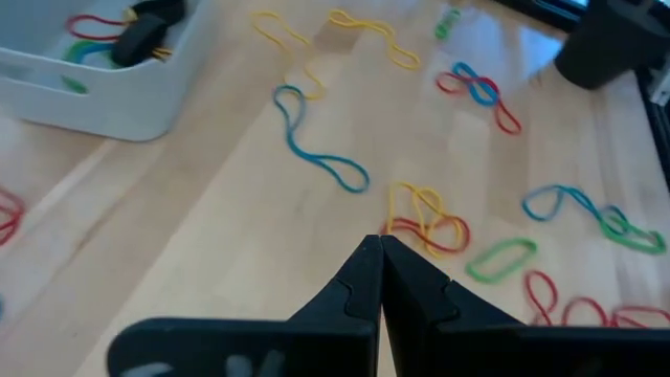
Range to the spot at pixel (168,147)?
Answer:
Looking through the camera, the spot at pixel (168,147) is about 28.5 centimeters away.
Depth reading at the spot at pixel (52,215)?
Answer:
The scene depth at the spot at pixel (52,215) is 23.5 centimeters.
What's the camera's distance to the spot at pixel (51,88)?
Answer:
In camera coordinates, the spot at pixel (51,88) has a depth of 23.0 centimeters.
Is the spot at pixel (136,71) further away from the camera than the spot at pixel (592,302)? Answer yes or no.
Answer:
No.
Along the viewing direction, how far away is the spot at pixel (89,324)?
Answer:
The range from the camera to the spot at pixel (89,324) is 20.7 centimeters.
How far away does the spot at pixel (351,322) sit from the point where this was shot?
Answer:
The spot at pixel (351,322) is at a depth of 5.6 centimeters.
